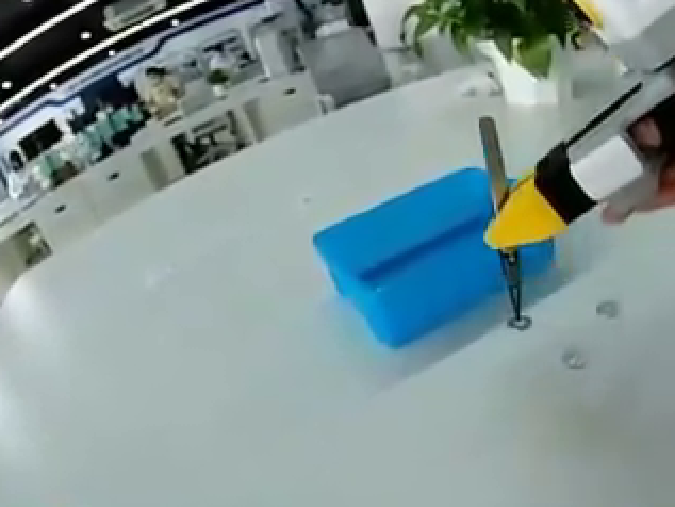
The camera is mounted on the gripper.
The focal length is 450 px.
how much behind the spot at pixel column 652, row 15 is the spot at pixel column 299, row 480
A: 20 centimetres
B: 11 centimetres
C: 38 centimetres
B
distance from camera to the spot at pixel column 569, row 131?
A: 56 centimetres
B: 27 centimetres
A
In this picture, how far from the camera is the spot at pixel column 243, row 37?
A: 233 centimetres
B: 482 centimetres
B
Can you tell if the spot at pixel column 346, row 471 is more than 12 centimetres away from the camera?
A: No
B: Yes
B
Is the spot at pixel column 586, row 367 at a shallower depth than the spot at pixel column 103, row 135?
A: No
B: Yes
B
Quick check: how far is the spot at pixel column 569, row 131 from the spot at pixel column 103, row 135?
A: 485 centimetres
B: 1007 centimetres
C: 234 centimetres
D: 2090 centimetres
A
